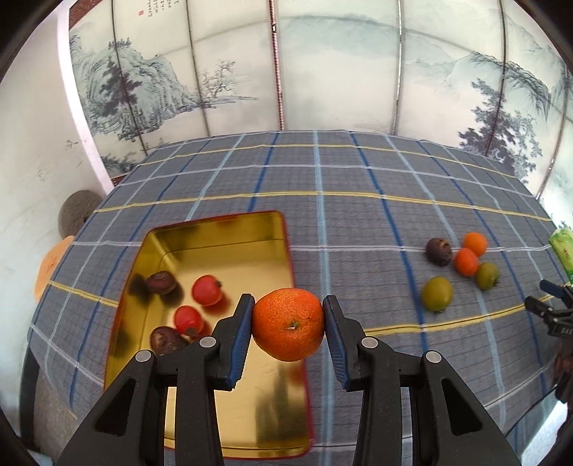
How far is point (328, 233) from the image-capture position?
0.923ft

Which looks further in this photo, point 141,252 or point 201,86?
point 201,86

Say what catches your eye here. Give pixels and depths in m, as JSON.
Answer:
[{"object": "orange", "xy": [288, 324], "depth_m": 0.097}]

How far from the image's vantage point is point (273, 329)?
9.6 centimetres

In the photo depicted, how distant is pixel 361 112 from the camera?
75.8 cm

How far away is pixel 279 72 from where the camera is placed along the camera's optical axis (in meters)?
0.67

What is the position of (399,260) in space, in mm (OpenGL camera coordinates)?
(136, -22, -241)

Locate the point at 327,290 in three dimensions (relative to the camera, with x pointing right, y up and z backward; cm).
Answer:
(4.2, -5.0, -22.4)

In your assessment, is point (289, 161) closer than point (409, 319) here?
No

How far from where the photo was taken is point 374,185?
0.35 m

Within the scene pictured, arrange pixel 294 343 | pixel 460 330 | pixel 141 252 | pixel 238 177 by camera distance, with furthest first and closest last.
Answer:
pixel 238 177 → pixel 141 252 → pixel 460 330 → pixel 294 343

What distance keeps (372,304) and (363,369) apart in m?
0.16

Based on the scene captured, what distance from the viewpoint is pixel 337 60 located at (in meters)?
0.61

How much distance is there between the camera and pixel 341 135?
1.734 feet

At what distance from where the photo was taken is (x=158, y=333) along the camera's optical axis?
166mm

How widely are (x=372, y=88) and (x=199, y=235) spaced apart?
2.824 feet

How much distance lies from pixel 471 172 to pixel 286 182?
48.5 centimetres
